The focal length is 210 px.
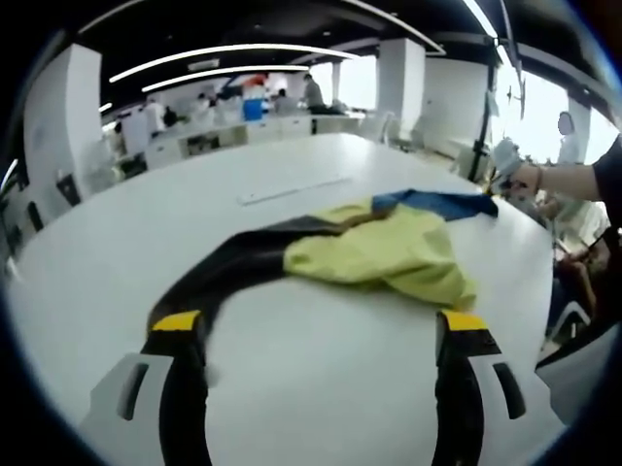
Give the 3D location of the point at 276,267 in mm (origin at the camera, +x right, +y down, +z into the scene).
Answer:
(-54, 50, 256)

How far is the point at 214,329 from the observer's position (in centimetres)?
18.9

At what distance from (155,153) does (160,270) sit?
2.043 metres

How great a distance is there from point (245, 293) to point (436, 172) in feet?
2.394

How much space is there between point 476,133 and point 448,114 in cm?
79.4

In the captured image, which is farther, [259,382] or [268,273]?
[268,273]

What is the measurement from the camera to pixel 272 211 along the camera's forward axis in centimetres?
39.3

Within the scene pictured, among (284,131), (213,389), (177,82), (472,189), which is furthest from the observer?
(177,82)

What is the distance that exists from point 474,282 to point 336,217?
0.838ft

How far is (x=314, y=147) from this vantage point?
2.730ft

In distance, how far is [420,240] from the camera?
0.785 ft

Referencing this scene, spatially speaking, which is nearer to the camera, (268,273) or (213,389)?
(213,389)

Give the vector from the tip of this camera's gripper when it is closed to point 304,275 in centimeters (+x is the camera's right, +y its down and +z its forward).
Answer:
(-1.6, 1.1, 13.9)

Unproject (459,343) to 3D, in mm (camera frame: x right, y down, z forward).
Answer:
(58, 48, 61)

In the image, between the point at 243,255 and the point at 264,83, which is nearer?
the point at 243,255

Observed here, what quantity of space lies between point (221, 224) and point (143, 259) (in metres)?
0.169

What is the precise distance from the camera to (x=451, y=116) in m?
3.427

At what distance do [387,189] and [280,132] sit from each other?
80.43 inches

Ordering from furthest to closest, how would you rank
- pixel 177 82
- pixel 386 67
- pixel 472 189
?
pixel 177 82, pixel 386 67, pixel 472 189

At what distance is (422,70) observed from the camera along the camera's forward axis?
3143 millimetres

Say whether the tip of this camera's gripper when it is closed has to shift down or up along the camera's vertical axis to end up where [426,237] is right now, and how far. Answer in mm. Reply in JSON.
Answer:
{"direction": "up", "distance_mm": 39}

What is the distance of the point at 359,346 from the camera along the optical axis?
7.20 inches

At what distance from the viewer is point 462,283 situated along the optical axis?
0.640 ft

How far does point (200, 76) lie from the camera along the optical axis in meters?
4.129

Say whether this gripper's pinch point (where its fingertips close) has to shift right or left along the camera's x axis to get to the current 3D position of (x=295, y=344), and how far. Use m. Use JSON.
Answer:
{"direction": "left", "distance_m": 0.020}

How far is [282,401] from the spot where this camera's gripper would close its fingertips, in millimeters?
108

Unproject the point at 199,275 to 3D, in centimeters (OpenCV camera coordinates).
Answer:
(-15.5, 6.1, 23.2)
